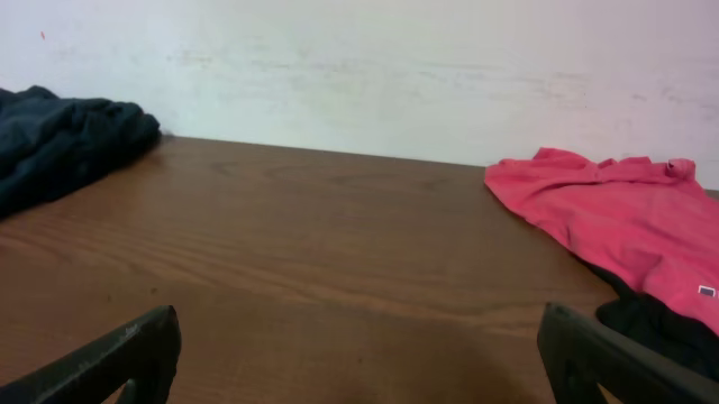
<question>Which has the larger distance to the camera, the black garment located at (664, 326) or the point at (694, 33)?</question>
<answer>point at (694, 33)</answer>
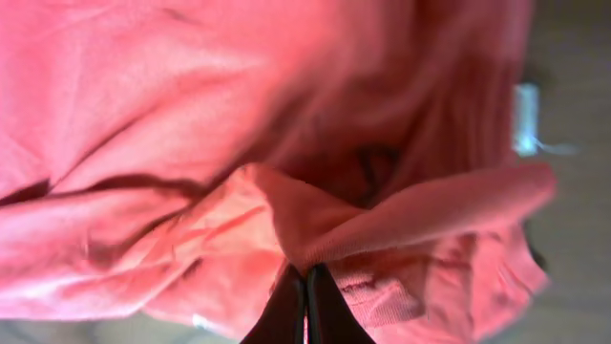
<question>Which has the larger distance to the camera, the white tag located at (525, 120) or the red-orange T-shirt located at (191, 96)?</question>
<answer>red-orange T-shirt</answer>
